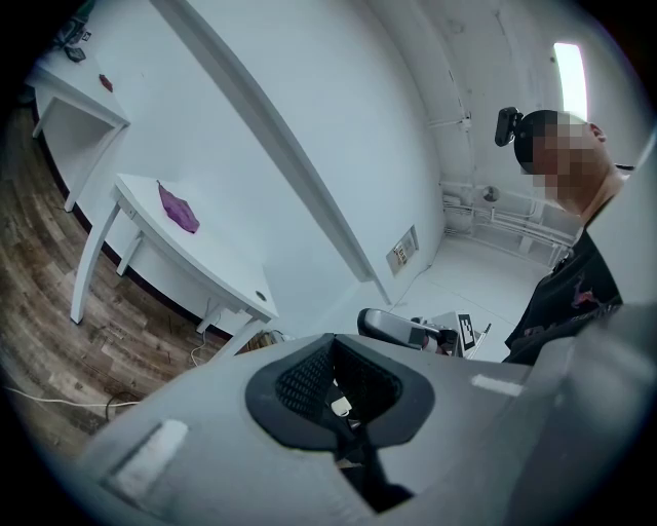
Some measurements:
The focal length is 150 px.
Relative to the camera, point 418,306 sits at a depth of 1.8 m.
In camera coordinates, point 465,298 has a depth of 1.6 m.
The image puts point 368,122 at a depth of 1.0 m.
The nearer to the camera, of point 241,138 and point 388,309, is point 241,138.
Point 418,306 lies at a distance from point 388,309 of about 0.4 m.
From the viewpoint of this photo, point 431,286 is 1.9 m away.
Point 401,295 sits 2.0 m from the camera.
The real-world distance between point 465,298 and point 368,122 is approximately 2.2 m.
